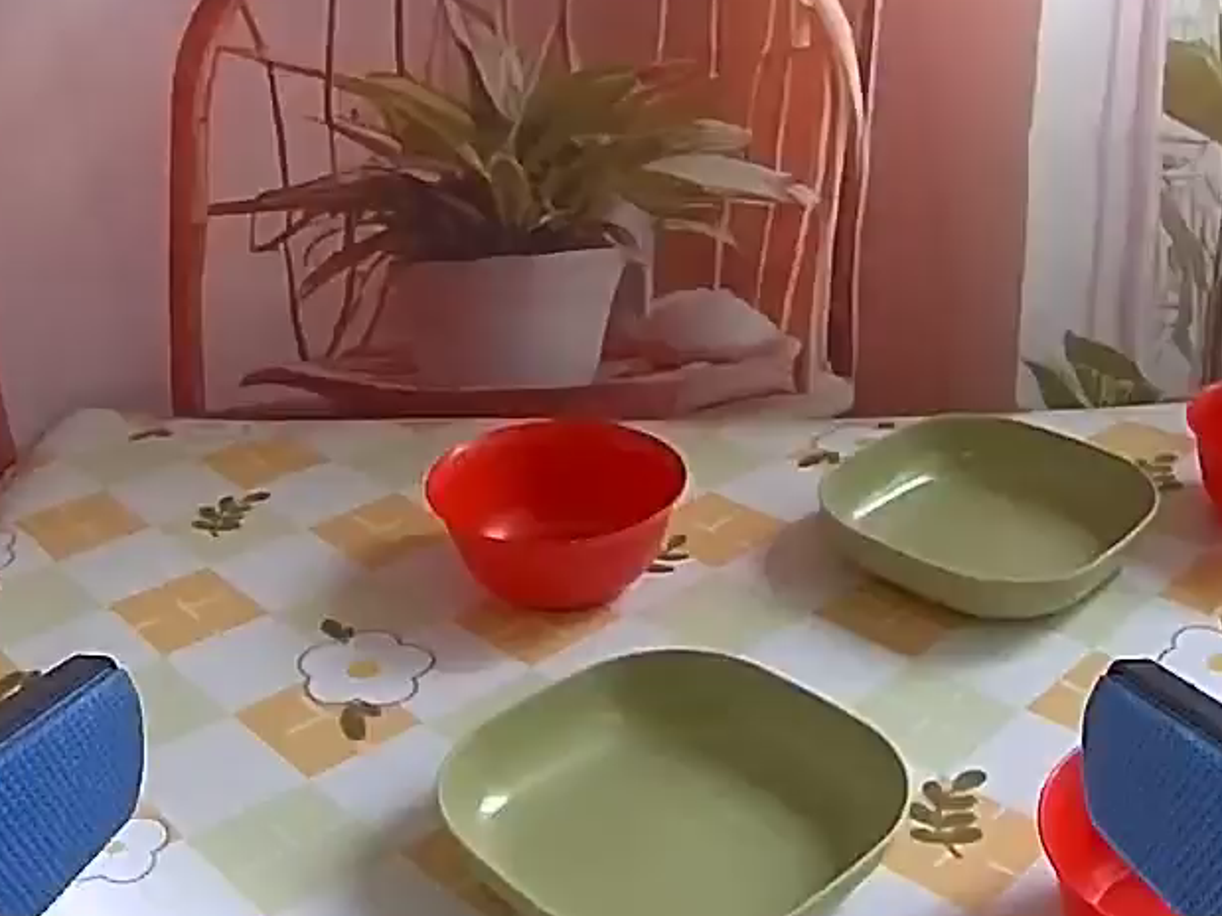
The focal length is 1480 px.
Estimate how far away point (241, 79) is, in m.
0.795
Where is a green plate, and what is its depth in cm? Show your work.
Pixel: (990, 516)
Edges: (839, 465), (1120, 558)
Span in pixels = √((1120 − 839)² + (558 − 465)²) = 296 px
Physical span ≈ 14.3 cm
Distance from the camera = focal length × physical span / span in pixels = 1480 × 14.3 / 296 = 71.5 cm
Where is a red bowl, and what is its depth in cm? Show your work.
Pixel: (539, 480)
Edges: (437, 516), (668, 516)
Span in pixels = 668 − 437 = 231 px
Physical span ≈ 10.5 cm
Distance from the camera = focal length × physical span / span in pixels = 1480 × 10.5 / 231 = 67.3 cm
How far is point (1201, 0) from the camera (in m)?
0.868
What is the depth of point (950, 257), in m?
0.916
